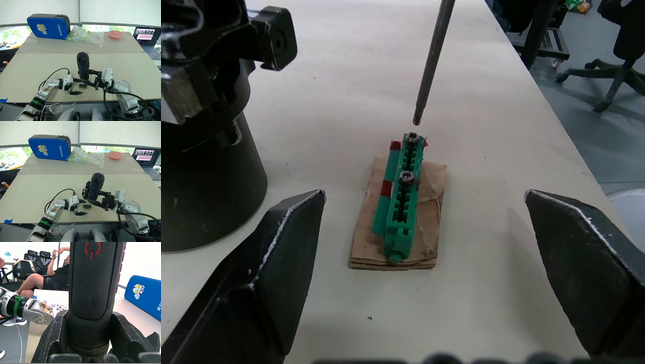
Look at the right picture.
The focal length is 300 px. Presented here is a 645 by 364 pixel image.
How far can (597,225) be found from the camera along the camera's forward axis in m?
0.067

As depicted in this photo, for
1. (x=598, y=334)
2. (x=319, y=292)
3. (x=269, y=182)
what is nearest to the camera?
(x=598, y=334)

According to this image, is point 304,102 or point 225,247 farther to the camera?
point 304,102

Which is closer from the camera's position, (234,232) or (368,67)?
(234,232)

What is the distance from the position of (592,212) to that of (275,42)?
8.6 cm

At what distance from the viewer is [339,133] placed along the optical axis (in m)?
0.135

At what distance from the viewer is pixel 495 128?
0.146m

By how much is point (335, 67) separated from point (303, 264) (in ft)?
0.433

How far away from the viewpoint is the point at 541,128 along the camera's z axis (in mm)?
152

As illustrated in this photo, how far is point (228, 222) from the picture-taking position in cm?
9.6

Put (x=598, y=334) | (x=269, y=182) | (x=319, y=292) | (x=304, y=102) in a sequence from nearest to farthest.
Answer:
1. (x=598, y=334)
2. (x=319, y=292)
3. (x=269, y=182)
4. (x=304, y=102)

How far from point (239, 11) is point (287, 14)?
0.013 m

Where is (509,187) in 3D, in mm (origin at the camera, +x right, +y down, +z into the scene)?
(44, 3, 119)

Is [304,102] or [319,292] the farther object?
[304,102]

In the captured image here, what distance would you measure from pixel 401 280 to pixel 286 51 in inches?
2.80

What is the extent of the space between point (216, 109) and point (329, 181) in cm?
5.0

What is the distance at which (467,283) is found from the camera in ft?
0.298

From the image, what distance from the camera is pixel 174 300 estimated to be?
83 mm

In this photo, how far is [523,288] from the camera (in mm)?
91

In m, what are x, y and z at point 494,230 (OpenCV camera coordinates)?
(0.033, 0.017, 0.105)

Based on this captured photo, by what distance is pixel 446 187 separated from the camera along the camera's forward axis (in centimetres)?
11.7

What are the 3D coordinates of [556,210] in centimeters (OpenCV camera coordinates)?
(4.3, 0.8, 8.1)

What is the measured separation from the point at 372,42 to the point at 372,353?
7.54 inches
